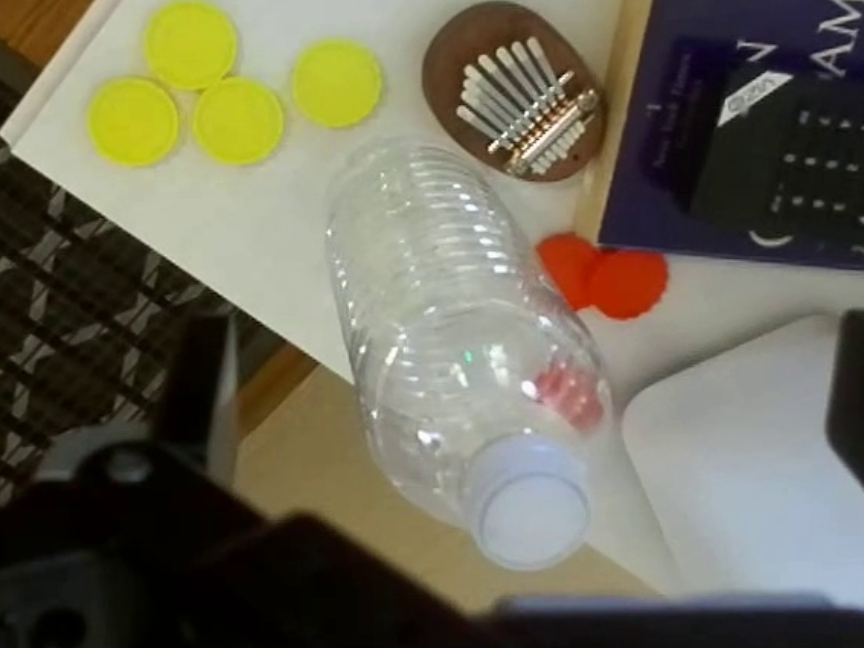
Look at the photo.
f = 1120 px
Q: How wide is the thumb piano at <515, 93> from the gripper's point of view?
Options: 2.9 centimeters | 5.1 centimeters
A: 5.1 centimeters
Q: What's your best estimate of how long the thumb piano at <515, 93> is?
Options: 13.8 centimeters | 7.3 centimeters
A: 7.3 centimeters
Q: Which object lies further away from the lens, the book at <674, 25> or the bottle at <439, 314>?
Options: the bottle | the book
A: the book
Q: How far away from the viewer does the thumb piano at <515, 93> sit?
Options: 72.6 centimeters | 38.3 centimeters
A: 38.3 centimeters
